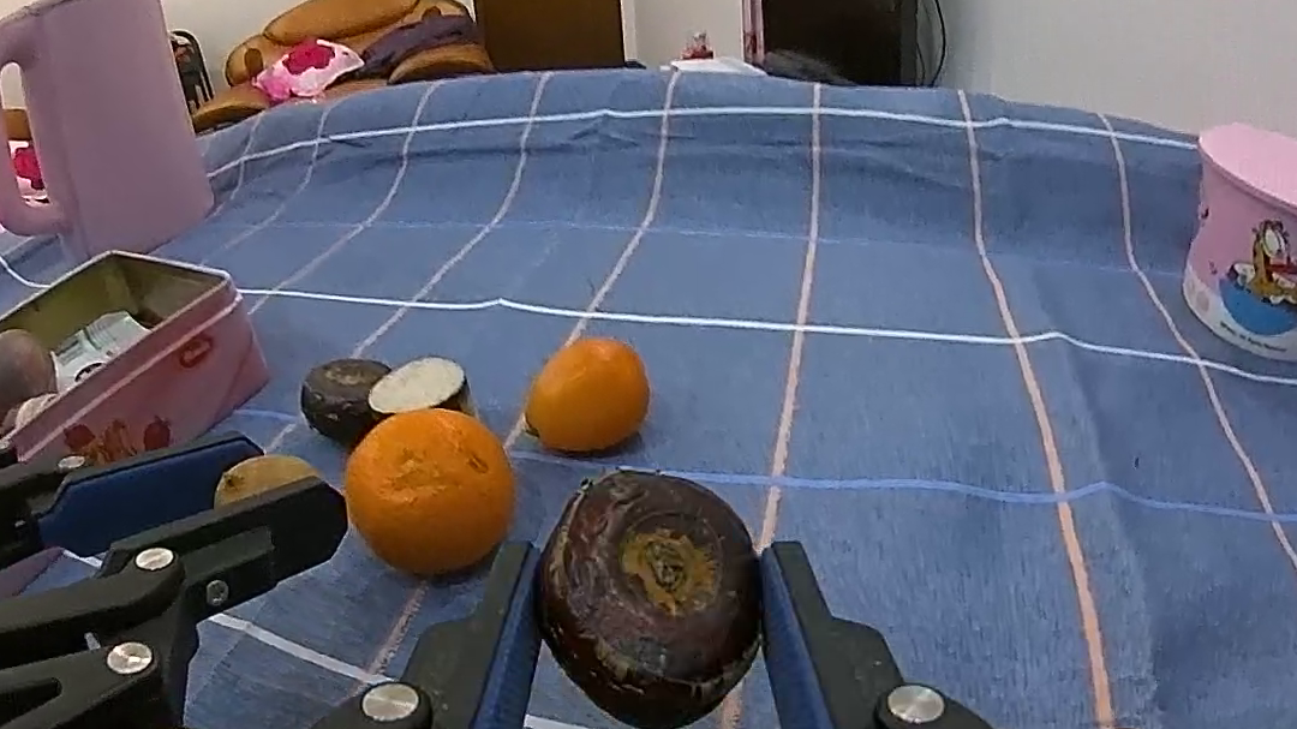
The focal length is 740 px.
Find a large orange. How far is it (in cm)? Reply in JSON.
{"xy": [432, 484], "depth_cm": 18.0}
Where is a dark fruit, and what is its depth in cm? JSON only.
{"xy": [646, 575], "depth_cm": 10.7}
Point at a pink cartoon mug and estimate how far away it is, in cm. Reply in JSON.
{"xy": [1260, 240], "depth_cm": 23.1}
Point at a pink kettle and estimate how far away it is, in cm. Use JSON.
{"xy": [112, 137], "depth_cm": 40.8}
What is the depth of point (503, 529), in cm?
19.1
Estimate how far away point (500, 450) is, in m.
0.20
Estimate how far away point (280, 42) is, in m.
3.26
